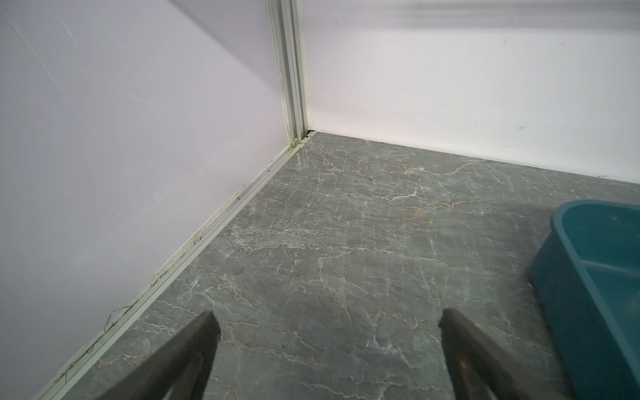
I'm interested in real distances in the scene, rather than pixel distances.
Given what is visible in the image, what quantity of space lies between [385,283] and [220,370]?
0.16 m

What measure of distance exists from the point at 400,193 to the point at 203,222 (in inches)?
11.57

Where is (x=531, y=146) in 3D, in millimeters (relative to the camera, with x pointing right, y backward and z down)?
(335, -363, -76)

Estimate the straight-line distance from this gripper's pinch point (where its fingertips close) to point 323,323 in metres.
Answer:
0.12

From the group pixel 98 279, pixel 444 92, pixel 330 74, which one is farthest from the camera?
pixel 330 74

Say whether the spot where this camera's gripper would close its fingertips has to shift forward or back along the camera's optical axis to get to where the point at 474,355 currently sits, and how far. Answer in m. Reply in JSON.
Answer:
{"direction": "back", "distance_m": 0.020}

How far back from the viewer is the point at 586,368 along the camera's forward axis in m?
0.14

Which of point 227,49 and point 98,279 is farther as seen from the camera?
point 227,49

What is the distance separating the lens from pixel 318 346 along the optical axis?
0.18 metres

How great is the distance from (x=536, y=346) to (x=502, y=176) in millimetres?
230

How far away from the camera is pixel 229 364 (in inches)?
7.06

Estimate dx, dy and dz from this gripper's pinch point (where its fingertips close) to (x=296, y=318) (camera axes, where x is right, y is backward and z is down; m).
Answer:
(-0.024, -0.108, 0.051)

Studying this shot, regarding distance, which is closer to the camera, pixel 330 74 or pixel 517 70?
pixel 517 70

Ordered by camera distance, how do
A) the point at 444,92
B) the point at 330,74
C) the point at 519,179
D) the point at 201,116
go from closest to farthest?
the point at 201,116 → the point at 519,179 → the point at 444,92 → the point at 330,74

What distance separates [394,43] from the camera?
14.27 inches

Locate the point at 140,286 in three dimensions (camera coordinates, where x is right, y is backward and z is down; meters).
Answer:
(-0.220, -0.270, 0.100)

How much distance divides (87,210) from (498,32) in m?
0.52

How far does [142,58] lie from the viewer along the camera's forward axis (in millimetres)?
228

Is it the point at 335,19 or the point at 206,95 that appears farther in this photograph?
the point at 335,19

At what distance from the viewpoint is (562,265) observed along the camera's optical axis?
16.6 cm

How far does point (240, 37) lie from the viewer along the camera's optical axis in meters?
0.33

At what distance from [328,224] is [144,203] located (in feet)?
0.70

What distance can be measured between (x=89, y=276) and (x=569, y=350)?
16.07 inches

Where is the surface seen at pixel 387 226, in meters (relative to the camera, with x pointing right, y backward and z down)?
(0.076, -0.274, 0.034)

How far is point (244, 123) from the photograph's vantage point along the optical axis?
0.37m

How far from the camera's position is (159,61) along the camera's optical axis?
0.796ft

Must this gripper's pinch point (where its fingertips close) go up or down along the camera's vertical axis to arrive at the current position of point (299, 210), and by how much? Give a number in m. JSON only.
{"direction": "up", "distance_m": 0.033}
